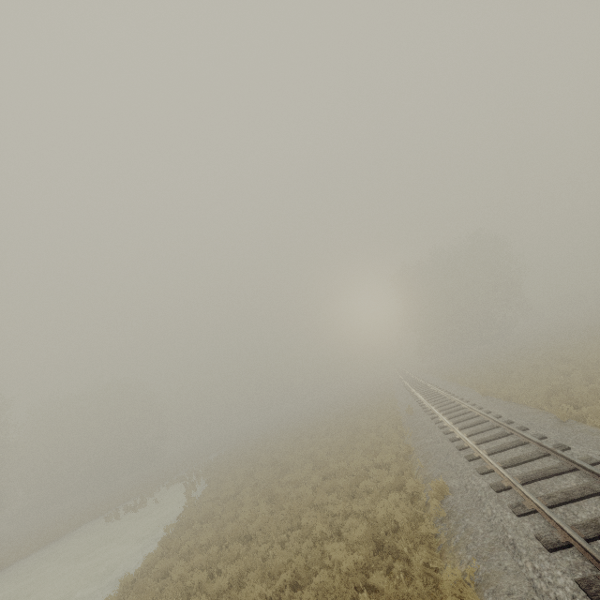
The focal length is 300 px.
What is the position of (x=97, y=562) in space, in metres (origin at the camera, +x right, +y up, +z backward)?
(-11.86, -15.38, -17.61)

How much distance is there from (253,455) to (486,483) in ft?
82.6

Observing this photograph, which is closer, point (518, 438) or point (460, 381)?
point (518, 438)

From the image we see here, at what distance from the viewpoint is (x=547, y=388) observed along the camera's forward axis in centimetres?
1488

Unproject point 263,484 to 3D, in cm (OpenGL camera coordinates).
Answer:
(-217, -1107, -1803)

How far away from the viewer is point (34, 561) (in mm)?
22844

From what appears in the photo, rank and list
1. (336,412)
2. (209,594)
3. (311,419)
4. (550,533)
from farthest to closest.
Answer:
(311,419) > (336,412) > (209,594) > (550,533)

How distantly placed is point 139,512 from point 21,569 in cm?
780

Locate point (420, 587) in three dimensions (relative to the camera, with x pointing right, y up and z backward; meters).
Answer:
(2.38, -5.67, -5.92)

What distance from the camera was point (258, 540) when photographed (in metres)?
10.8

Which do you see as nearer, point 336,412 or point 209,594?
point 209,594

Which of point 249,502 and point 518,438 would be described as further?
point 249,502

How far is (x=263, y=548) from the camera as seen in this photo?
1006cm

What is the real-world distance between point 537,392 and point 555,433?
8.18m

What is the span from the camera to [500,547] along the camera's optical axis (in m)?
6.00

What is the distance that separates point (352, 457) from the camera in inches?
654

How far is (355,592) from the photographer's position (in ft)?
21.5

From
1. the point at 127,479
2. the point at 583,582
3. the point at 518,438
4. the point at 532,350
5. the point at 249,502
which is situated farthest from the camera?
the point at 127,479

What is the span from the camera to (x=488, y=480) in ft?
27.3
